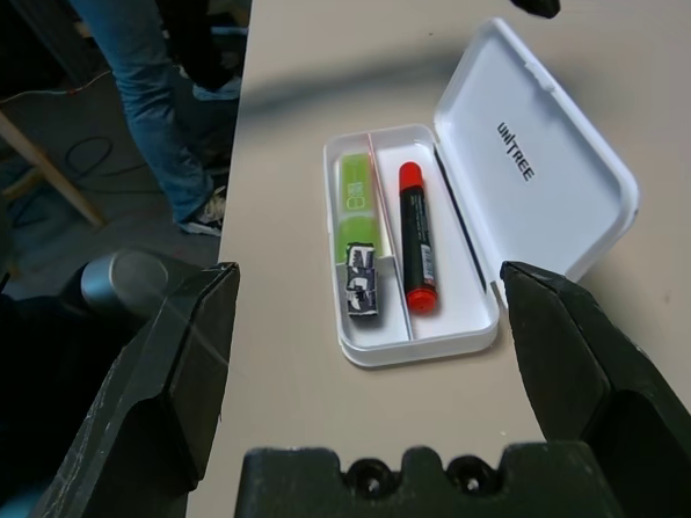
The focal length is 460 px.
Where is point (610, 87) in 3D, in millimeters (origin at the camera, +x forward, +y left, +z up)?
(379, -221, 143)

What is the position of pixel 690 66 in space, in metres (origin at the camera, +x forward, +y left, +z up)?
(0.388, -0.293, 0.163)

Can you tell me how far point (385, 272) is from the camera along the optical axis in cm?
26.8

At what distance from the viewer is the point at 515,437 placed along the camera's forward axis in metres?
0.201

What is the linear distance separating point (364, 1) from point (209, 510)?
595mm

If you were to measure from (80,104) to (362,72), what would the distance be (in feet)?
6.640

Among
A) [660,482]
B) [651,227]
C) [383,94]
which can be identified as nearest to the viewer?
[660,482]

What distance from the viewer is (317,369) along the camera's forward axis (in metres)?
0.238

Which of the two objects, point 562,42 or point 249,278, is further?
point 562,42

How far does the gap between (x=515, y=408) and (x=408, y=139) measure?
8.62 inches

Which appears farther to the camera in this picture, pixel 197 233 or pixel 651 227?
pixel 197 233

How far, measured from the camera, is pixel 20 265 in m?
1.328

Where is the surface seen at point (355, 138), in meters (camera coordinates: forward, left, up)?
(0.357, -0.008, 0.094)

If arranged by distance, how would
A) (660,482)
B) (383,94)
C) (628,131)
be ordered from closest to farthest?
(660,482) < (628,131) < (383,94)

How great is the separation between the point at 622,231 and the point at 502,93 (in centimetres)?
13.6

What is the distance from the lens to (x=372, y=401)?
0.222 metres

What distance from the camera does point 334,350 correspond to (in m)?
0.244

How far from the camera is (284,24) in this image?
564mm

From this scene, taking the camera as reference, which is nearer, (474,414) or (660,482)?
(660,482)

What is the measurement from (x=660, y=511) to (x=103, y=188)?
68.01 inches

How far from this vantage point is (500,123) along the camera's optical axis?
0.276 m

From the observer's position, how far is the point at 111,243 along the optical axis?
1334 mm

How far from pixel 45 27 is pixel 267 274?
6.898 ft
